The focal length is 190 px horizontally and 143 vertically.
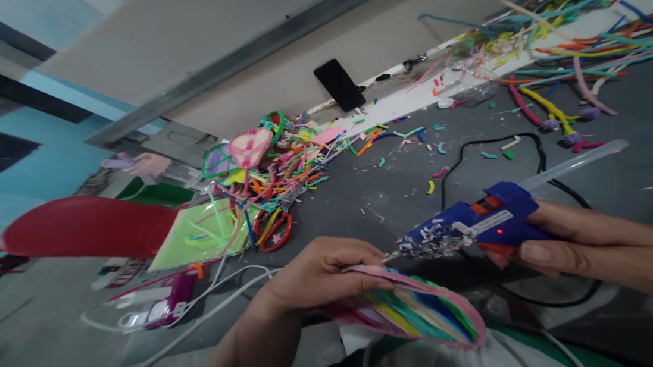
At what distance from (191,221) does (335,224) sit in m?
0.486

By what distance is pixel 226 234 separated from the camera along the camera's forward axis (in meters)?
0.523

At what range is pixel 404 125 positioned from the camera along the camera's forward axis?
1.380 feet

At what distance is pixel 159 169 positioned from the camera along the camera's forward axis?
60.5 cm

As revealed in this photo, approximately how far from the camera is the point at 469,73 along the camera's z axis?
38.3 centimetres

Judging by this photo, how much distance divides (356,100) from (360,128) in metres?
0.125

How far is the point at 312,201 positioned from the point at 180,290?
1.149 feet

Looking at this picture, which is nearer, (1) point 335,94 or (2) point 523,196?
(2) point 523,196

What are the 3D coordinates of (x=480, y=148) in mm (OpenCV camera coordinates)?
(278, -85, 291)

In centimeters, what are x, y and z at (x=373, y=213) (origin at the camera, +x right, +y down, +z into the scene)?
(8.7, 7.4, 33.9)

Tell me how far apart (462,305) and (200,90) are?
2.266 ft

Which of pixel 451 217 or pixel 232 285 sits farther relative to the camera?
pixel 232 285

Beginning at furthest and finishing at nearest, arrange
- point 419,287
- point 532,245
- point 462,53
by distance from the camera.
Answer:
point 462,53, point 419,287, point 532,245

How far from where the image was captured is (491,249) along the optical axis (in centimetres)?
12.4

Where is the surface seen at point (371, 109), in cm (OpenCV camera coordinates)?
(13.0, -28.3, 51.8)

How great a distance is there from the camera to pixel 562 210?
95mm

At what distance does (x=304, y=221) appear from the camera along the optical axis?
0.422 meters

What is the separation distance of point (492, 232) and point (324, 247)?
137 millimetres

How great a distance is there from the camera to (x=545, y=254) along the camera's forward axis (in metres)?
0.092

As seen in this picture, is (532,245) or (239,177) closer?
(532,245)

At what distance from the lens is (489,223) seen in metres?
0.108

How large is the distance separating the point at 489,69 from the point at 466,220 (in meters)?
0.549

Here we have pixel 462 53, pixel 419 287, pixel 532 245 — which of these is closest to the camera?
pixel 532 245
